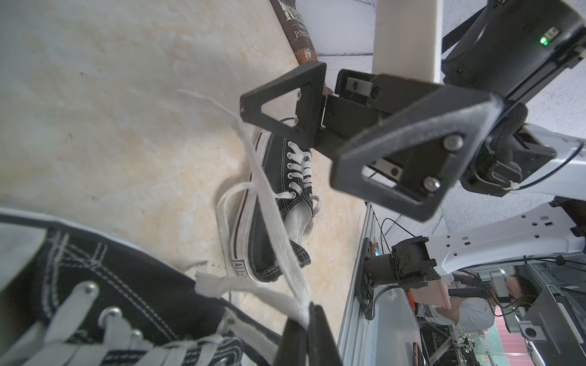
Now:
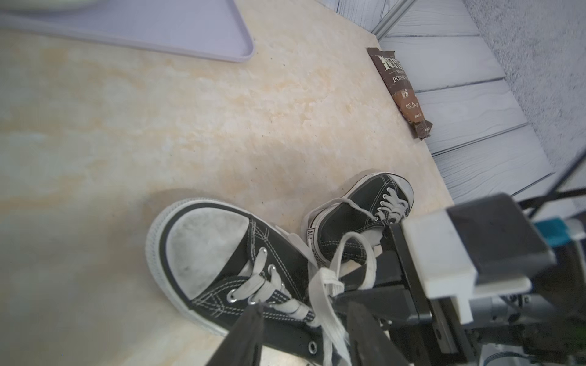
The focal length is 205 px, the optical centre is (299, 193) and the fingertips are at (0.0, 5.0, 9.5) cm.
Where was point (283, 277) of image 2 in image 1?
[137, 322]
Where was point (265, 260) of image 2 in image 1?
[90, 303]
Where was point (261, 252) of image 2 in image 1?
[80, 291]
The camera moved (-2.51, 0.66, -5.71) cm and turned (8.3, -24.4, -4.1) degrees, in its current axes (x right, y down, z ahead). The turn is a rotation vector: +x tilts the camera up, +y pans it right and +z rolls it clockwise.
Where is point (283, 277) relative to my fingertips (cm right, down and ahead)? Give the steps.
Match in image 1: (137, 322)
Lens distortion: small
Without the rotation = (137, 322) rotated by (-8.3, 24.4, 4.1) degrees = (232, 326)
Parallax in x = 232 − 283 = -51 px
Pixels from centre = 232 − 299 = -67 px
Depth = (focal length × move right − pixels from centre × move ahead) ÷ parallax = (205 × (-2.51) − (-67) × (-5.71)) ÷ (-51) = (-514.55 − 382.57) ÷ (-51) = -897.12 ÷ (-51) = 17.6 cm
Right of the camera ≈ -1.4 cm
Down from the camera ≈ 6.8 cm
Offset = (right, down, depth) − fingertips = (-1.4, 6.8, 17.6) − (0.0, 5.0, 9.5) = (-1.4, 1.8, 8.1) cm
Between the fingers? no
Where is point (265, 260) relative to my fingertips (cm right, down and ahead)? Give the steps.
Match in image 1: (90, 303)
Lens distortion: small
Without the rotation = (90, 303) rotated by (-8.3, 24.4, 4.1) degrees = (206, 298)
Parallax in x = 206 − 265 = -59 px
Pixels from centre = 206 − 299 = -93 px
Depth = (focal length × move right − pixels from centre × move ahead) ÷ parallax = (205 × (-2.51) − (-93) × (-5.71)) ÷ (-59) = (-514.55 − 531.03) ÷ (-59) = -1045.58 ÷ (-59) = 17.7 cm
Right of the camera ≈ -3.0 cm
Down from the camera ≈ 5.5 cm
Offset = (right, down, depth) − fingertips = (-3.0, 5.5, 17.7) − (0.0, 5.0, 9.5) = (-3.0, 0.5, 8.2) cm
Between the fingers? no
